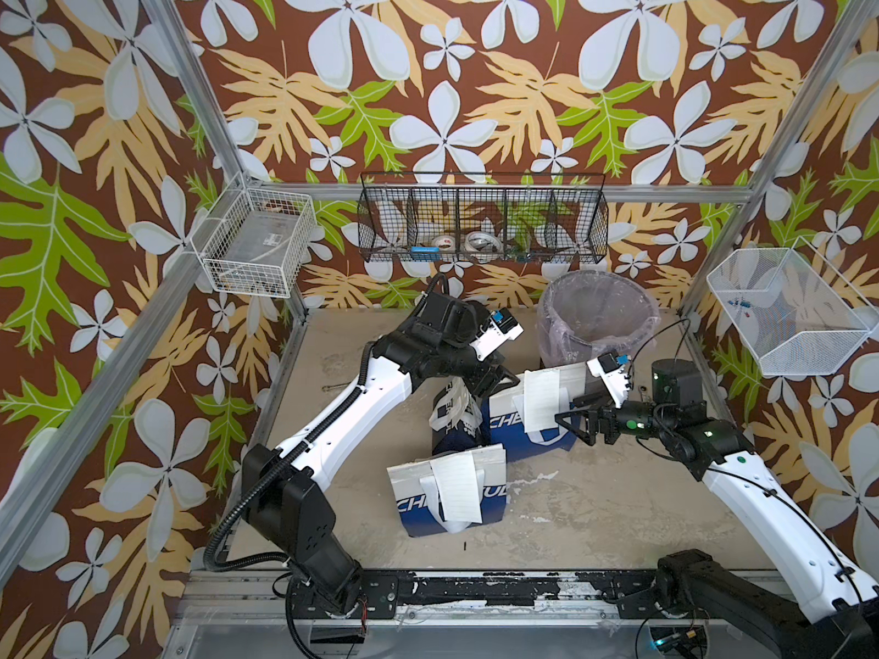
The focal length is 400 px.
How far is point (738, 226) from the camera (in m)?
1.014
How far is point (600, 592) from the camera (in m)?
0.763
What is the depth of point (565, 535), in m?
0.836
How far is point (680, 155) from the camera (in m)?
0.906
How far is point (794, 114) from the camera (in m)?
0.818
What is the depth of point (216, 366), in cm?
86.8
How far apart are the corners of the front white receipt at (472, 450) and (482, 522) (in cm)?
12.7
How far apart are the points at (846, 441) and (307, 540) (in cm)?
89.4
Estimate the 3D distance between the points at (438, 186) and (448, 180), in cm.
3.1
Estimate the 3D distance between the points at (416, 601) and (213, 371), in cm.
62.7
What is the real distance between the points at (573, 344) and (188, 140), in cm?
85.5
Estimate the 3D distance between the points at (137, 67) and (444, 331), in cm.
67.0
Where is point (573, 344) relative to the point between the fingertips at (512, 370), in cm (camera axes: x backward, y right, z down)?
-5.1, 12.7, -5.2
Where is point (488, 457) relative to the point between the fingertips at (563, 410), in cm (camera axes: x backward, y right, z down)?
6.6, -14.1, 6.9
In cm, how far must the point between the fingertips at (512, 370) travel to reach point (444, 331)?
19.4
